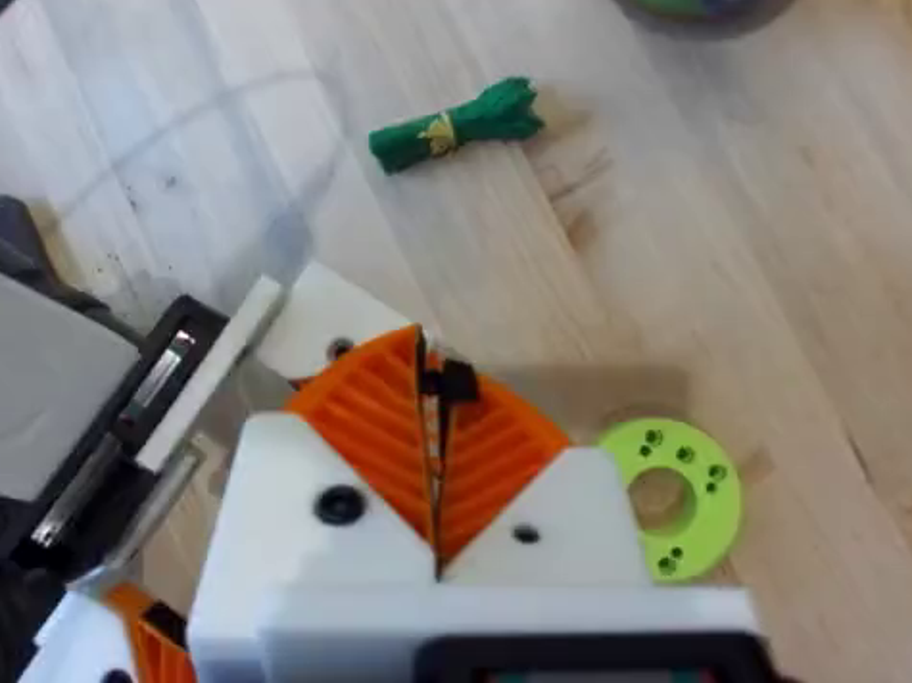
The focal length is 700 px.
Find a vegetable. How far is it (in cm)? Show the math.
Position in the image: (456, 125)
Edge pixels: (367, 147), (534, 103)
Size in pixels = √((534 - 367)² + (147 - 103)²) = 173 px
Physical size ≈ 9.8 cm
Distance from the camera = focal length · physical size / size in pixels = 700 · 9.8 / 173 = 39.7 cm
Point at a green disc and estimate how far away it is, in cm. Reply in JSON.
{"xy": [669, 495], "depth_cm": 39.7}
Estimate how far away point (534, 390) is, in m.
0.407
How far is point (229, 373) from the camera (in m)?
0.229
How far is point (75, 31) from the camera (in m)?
0.438
